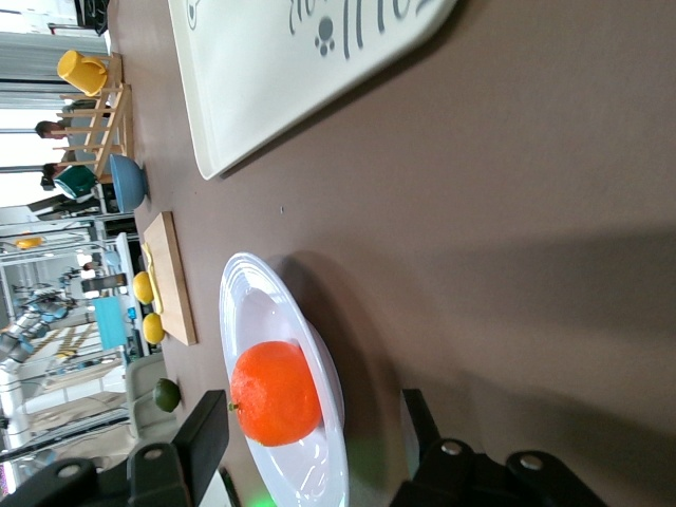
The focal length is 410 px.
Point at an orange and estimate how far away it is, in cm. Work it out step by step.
Position in the image: (276, 401)
Opposite edges: (255, 346), (288, 443)
Apparent size = √((288 − 255)² + (443 − 346)²) = 102 px
True size ≈ 6.8 cm
Distance = focal length × true size / apparent size = 410 × 6.8 / 102 = 27.3 cm
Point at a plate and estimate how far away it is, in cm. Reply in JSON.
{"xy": [303, 474], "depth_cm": 31.2}
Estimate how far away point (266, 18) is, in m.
0.279
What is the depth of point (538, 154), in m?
0.137
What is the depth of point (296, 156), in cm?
28.5
